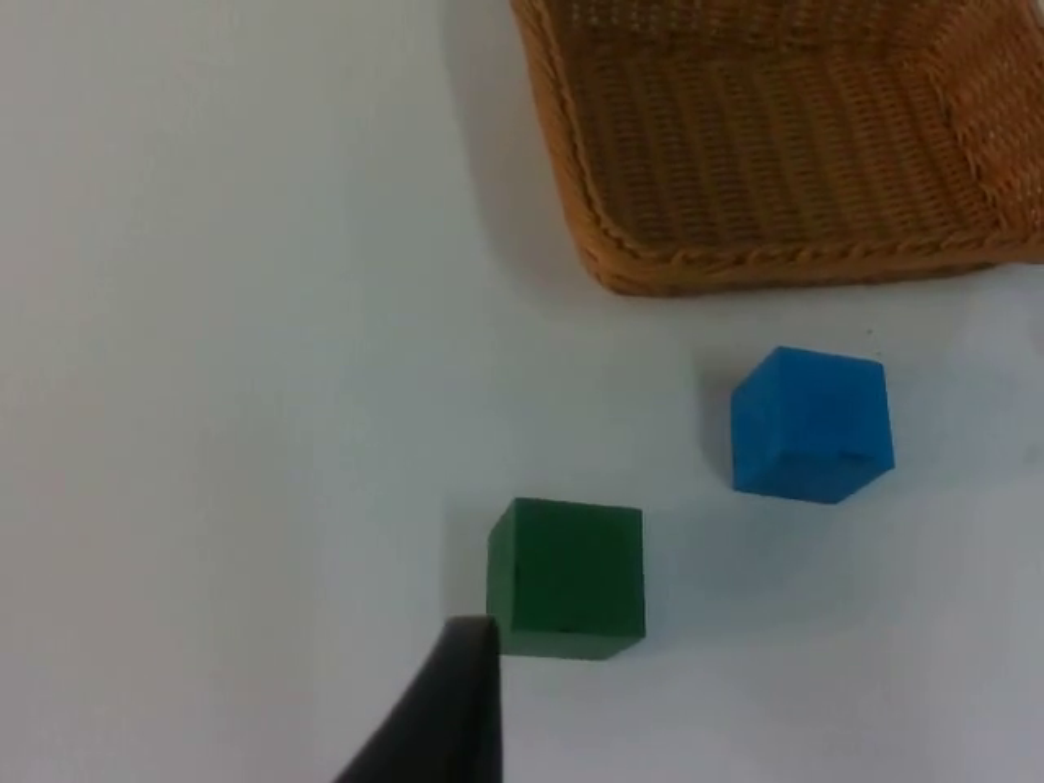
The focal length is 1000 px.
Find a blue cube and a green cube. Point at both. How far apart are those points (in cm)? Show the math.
Blue cube: at (811, 421), depth ~ 41.1 cm
Green cube: at (566, 575), depth ~ 35.8 cm
Gap in the image plane ~ 11.6 cm
Depth gap = 41.1 - 35.8 = 5.3 cm
Distance = sqrt(gap in the image plane**2 + depth gap**2) = sqrt(11.6**2 + 5.3**2) = 12.8 cm
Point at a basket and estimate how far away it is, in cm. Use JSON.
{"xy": [653, 263], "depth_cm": 40.7}
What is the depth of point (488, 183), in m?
0.483
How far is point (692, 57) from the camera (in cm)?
53.5
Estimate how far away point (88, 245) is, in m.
0.418
